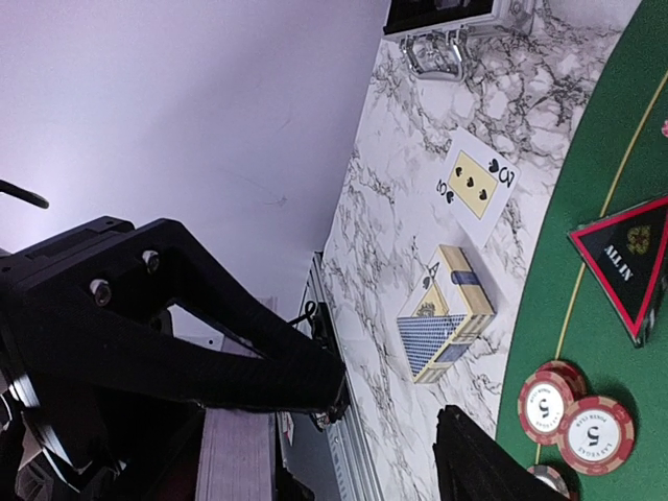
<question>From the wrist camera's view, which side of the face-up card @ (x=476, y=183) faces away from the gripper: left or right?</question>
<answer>right</answer>
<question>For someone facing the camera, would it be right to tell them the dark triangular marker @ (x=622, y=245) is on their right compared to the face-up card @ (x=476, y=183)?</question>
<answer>no</answer>
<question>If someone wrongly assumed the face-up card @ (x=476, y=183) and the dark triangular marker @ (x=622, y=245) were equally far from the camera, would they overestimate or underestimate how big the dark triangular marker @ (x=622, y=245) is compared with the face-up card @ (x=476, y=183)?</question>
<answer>overestimate</answer>
